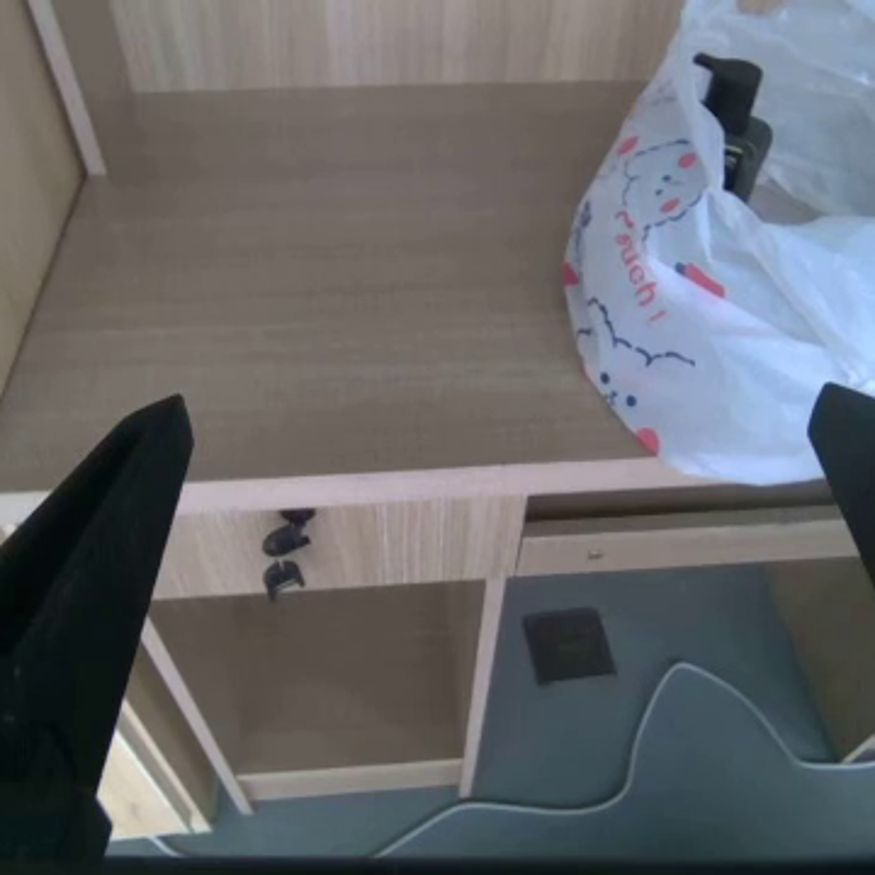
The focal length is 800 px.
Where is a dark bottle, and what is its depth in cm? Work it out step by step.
Location: (732, 74)
Opposite edges: (725, 58), (754, 183)
Apparent size = sqrt((754 - 725)^2 + (183 - 58)^2) = 128 px
Real size: about 8.2 cm
Distance from the camera = focal length * real size / apparent size = 800 * 8.2 / 128 = 51.2 cm
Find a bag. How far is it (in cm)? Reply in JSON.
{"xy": [837, 283], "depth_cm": 36.1}
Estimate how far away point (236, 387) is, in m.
0.495
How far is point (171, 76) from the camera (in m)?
0.715
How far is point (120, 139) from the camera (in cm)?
67.0
